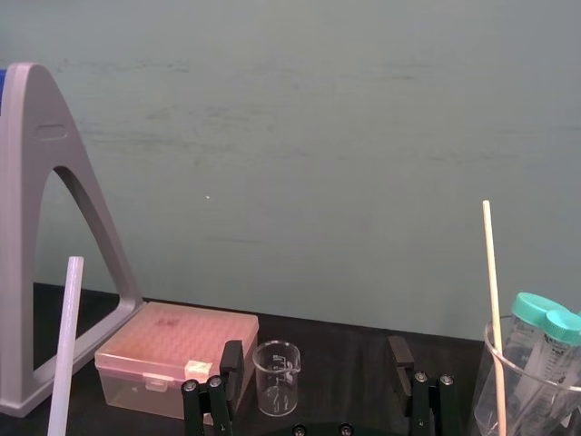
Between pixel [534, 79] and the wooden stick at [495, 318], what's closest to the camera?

the wooden stick at [495, 318]

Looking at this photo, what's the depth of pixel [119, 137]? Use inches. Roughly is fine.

approx. 27 in

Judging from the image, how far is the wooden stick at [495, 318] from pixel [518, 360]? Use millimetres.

approx. 34 mm

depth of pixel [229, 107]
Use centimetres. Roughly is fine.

approx. 64 cm

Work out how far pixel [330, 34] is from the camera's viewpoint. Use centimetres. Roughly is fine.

approx. 57 cm

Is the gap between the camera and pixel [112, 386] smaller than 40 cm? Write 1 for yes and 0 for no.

1

